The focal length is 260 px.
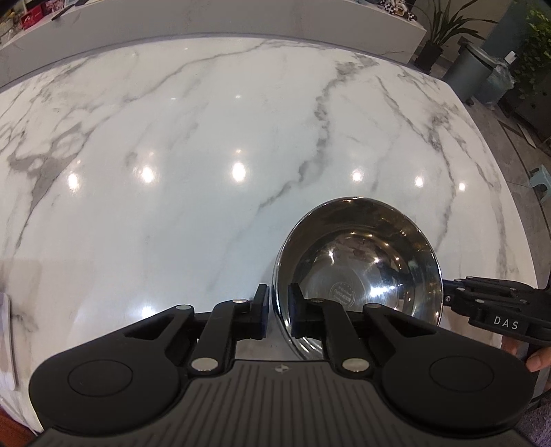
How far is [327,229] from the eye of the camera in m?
0.187

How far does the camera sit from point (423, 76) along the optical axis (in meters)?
0.411

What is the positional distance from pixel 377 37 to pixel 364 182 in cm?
132.7

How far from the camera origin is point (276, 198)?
231mm

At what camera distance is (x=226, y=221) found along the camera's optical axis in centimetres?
21.5

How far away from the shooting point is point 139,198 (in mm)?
207

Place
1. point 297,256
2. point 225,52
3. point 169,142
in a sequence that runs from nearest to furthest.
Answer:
point 297,256 < point 169,142 < point 225,52

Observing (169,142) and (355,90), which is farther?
(355,90)

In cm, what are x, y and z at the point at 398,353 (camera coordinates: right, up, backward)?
(3.3, -3.5, -6.1)

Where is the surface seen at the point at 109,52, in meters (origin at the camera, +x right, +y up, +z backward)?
(-0.291, 0.305, -0.286)

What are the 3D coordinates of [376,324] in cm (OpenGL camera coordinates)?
(3.3, -3.3, -8.1)

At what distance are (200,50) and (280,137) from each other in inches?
8.54

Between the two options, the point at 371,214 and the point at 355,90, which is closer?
the point at 371,214

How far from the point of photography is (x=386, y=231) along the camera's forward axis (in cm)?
18.7

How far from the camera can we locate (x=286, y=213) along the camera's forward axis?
0.746 ft

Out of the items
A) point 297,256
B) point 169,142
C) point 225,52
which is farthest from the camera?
point 225,52

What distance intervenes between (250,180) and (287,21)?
1179mm

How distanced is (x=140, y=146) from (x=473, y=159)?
0.483 meters

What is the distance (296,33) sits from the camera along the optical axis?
39.28 inches

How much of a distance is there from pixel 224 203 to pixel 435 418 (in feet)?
0.694

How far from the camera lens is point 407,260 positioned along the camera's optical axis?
0.594 ft

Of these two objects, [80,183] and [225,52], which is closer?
[80,183]

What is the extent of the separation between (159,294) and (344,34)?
1.418 meters
